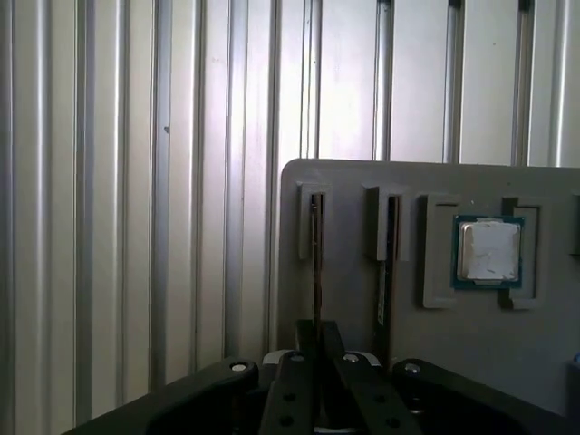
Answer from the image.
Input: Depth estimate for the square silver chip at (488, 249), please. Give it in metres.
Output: Estimated at 0.177 metres.
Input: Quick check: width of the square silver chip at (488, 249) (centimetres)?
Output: About 3.2 centimetres.
